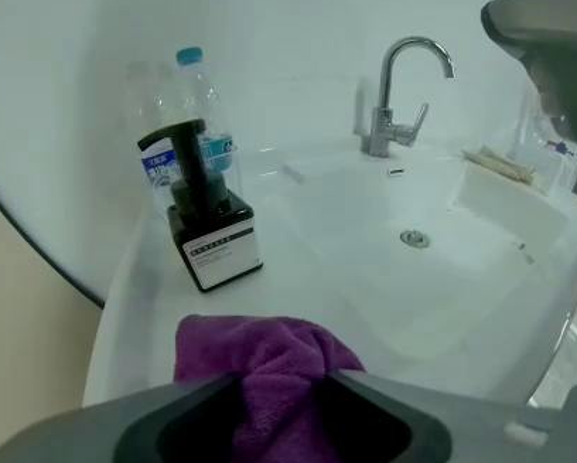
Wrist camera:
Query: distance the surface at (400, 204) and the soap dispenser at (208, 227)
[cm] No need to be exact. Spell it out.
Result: Forty-seven centimetres
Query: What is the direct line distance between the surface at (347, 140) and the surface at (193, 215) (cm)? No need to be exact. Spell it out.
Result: Forty-five centimetres
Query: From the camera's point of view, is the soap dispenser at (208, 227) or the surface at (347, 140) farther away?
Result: The surface at (347, 140)
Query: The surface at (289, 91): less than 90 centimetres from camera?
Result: Yes
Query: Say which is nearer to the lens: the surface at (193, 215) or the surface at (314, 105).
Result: The surface at (193, 215)
